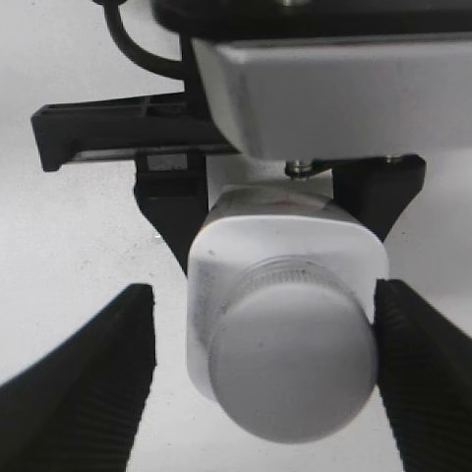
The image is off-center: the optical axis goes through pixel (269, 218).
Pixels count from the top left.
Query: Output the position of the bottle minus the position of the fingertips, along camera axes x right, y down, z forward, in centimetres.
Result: 0.6, -1.8, 0.7
